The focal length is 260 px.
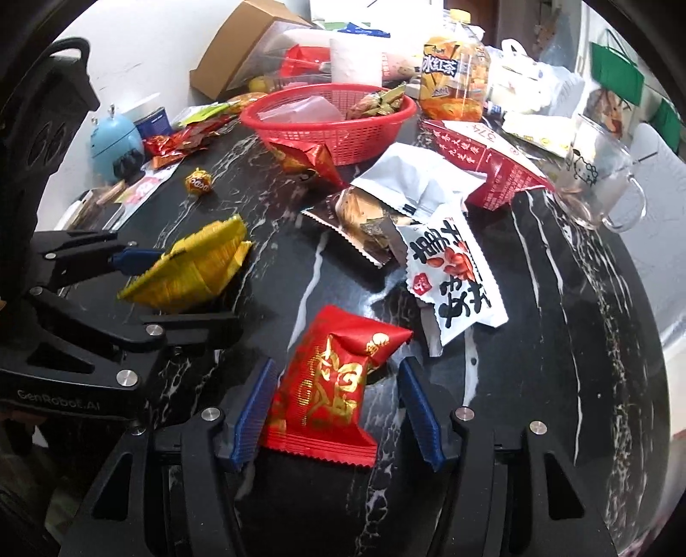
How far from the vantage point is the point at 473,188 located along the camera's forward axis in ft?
0.48

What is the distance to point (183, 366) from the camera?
5.05 inches

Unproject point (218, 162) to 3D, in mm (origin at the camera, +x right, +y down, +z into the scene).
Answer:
(-141, -155, 264)

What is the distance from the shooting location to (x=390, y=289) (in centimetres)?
15.2

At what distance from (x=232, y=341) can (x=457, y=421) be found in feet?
0.34

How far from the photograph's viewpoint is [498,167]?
0.14m

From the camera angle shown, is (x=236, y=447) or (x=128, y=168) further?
(x=128, y=168)

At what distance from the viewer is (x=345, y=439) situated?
0.10m

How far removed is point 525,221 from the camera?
187mm

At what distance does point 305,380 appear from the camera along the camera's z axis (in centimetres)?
10.2

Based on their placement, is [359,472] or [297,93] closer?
[359,472]

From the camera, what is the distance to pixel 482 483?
0.146 ft

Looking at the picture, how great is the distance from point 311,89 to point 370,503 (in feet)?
1.30

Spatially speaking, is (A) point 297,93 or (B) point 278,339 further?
(A) point 297,93

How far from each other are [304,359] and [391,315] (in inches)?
2.27

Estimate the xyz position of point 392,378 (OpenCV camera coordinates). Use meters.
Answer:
(0.027, 0.042, 0.122)

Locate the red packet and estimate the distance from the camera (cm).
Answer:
(330,381), 10.0 cm

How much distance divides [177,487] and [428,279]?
6.61 inches
